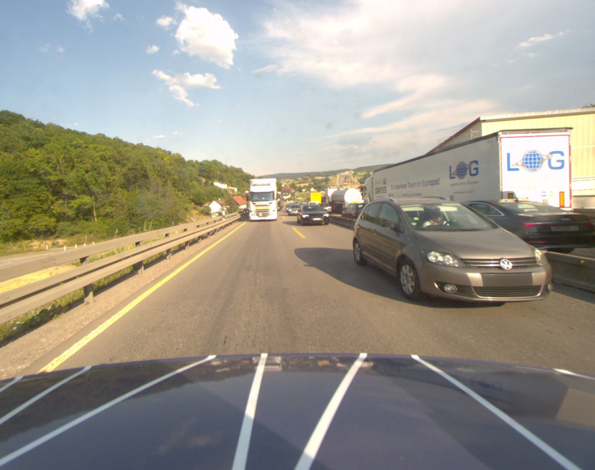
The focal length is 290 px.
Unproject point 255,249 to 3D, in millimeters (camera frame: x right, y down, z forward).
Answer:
(-1615, 492, 10830)

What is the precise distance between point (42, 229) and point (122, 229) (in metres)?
17.5

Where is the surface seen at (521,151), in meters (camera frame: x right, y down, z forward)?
(8.15, -3.15, 11.57)

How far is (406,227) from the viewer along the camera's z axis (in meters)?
6.74

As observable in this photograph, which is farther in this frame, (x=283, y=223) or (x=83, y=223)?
(x=83, y=223)

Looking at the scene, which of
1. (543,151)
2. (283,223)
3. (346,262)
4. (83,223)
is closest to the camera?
(346,262)

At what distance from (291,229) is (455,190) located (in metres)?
8.96

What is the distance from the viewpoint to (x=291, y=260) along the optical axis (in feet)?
28.1

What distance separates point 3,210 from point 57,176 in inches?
460

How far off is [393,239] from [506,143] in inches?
364

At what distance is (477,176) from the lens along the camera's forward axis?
502 inches

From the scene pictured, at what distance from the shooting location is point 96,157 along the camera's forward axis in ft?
221

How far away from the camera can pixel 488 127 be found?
28271 millimetres

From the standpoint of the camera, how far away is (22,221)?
53035 millimetres

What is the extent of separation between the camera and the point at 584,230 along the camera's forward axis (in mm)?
6918

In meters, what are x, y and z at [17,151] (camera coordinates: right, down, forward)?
(-63.03, -18.48, 57.58)

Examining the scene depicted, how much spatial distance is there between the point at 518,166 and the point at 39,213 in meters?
77.0

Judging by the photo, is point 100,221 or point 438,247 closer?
point 438,247

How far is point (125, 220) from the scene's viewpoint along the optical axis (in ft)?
243

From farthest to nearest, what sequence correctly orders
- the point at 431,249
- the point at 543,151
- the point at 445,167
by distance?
the point at 445,167
the point at 543,151
the point at 431,249

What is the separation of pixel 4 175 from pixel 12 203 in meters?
6.71

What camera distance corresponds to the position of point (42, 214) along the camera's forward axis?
185ft

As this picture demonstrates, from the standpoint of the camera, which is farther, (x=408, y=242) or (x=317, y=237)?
(x=317, y=237)
